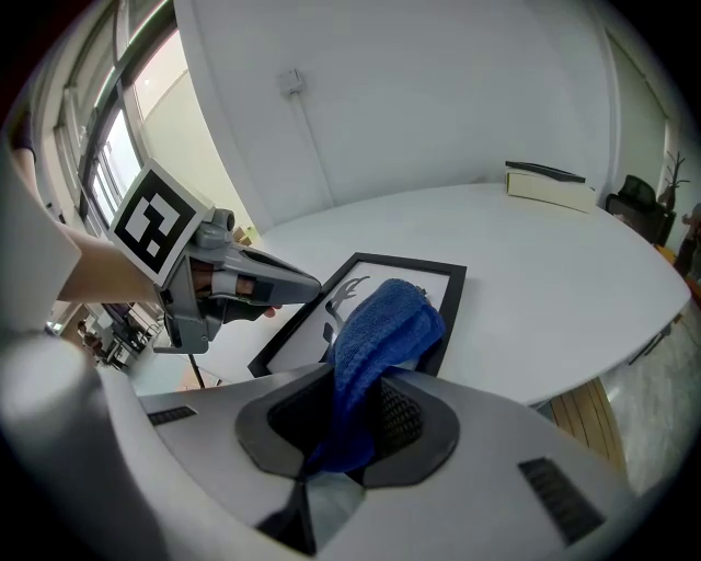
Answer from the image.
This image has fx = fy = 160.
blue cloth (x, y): (377,329)
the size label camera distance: size label not visible
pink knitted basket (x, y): can't see any pink knitted basket
